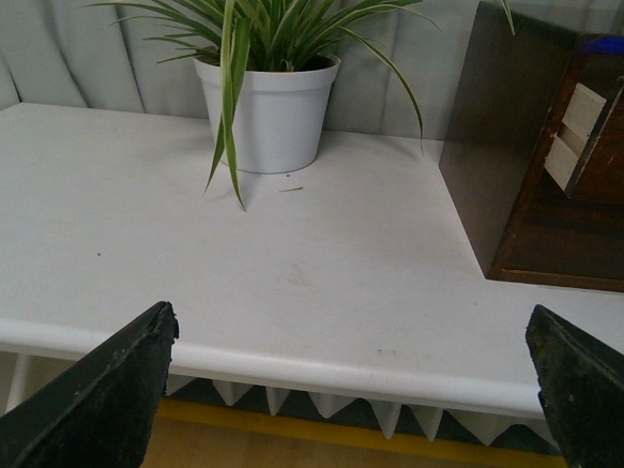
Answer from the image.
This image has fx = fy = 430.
The surface at (299, 46) has a depth from the camera of 50.4 centimeters.
Ranking the surface at (154, 117) and the surface at (329, 389) by depth, the farther comes out as the surface at (154, 117).
For the surface at (0, 331) versus the surface at (278, 61), closer to the camera is the surface at (0, 331).
Judging by eye, the surface at (18, 284) is 35.3 centimeters from the camera.
Seen from the camera, the surface at (79, 23) lies at a depth of 63.8 centimeters.
